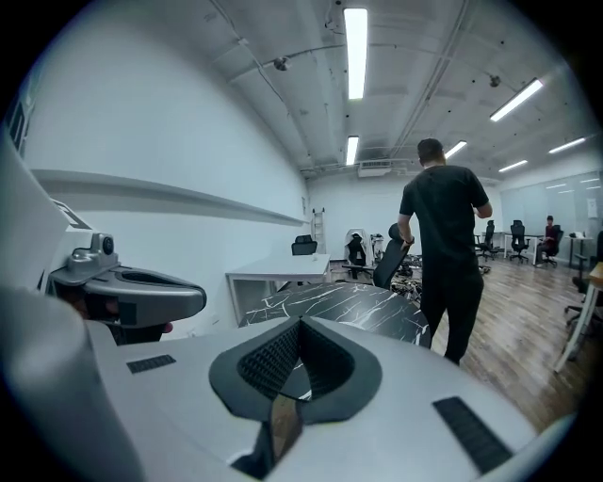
Comparing point (390, 156) and point (294, 244), the smaller distance from the camera belongs to point (294, 244).
Comparing point (406, 152) and point (389, 314), the smaller distance from the camera belongs to point (389, 314).
Comparing point (380, 171) and point (280, 158), the smaller distance from the camera belongs to point (280, 158).
From point (380, 171) to point (280, 158) it is 314 cm.
distance from point (390, 156) to point (389, 314) is roughly 488 cm
The distance from the camera to point (361, 119) comes out to 229 cm.
Measured in 3D, the distance from point (406, 152) to point (294, 244) is 450 cm.
